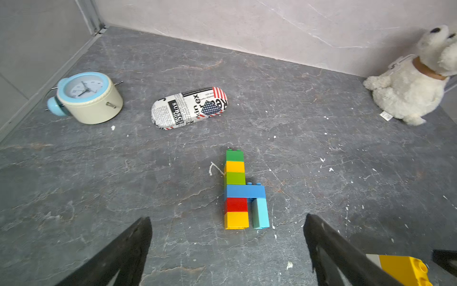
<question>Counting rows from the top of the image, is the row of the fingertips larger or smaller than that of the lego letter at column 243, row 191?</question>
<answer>larger</answer>
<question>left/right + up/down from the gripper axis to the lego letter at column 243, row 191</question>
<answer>right by 1.0 in, then down by 3.9 in</answer>
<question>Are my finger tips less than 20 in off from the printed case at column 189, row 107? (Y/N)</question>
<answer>Y</answer>
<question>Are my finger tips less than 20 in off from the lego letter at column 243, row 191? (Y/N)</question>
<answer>Y</answer>
